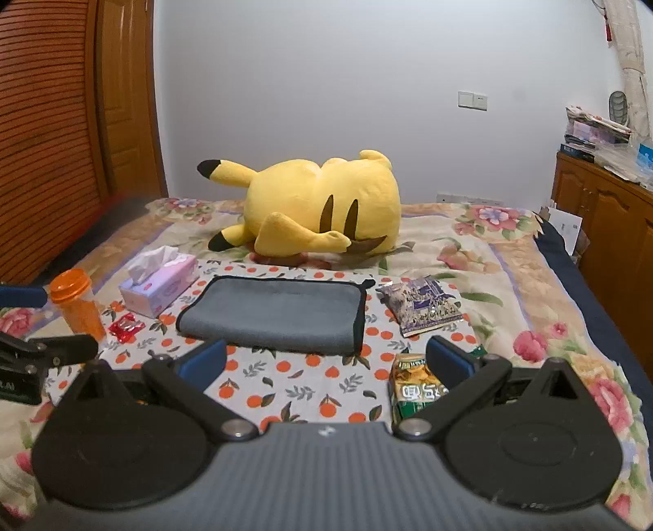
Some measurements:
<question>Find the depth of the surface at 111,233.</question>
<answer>approximately 78.0 centimeters</answer>
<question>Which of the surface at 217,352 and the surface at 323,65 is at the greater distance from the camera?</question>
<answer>the surface at 323,65</answer>
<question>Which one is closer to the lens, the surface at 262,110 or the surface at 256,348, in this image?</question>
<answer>the surface at 256,348</answer>
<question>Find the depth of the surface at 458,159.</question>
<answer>approximately 152.4 centimeters</answer>
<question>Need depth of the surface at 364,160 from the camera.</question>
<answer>approximately 69.2 centimeters</answer>
